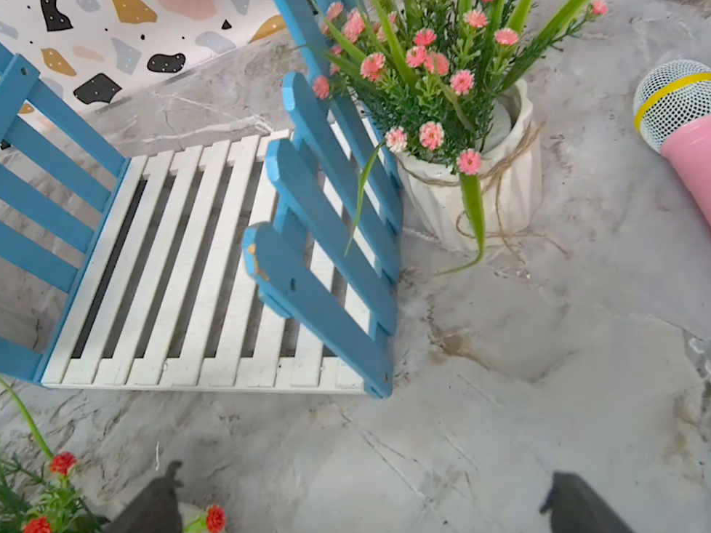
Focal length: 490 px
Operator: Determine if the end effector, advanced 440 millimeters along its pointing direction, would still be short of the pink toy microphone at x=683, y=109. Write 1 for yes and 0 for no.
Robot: 0
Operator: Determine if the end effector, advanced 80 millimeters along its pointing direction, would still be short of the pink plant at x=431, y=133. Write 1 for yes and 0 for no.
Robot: 1
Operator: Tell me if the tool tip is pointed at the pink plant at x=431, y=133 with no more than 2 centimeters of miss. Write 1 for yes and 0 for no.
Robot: 0
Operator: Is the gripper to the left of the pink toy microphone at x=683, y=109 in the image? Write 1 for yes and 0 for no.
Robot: 1
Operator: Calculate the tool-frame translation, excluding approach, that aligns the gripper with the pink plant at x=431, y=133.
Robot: right by 27 millimeters and up by 25 millimeters
